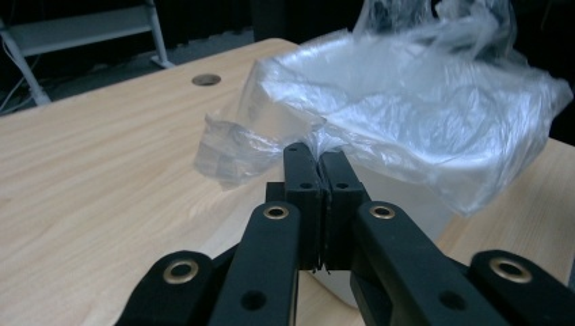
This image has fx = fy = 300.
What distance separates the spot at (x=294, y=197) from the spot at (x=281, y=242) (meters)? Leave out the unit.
0.020
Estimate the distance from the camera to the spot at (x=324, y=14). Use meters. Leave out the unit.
1.288
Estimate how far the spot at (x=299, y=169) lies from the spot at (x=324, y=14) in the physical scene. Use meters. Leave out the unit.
1.371
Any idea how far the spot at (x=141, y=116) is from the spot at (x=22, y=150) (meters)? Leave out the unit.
0.137
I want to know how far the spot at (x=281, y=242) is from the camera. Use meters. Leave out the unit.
0.063
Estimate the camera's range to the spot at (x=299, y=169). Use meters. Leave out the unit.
0.094
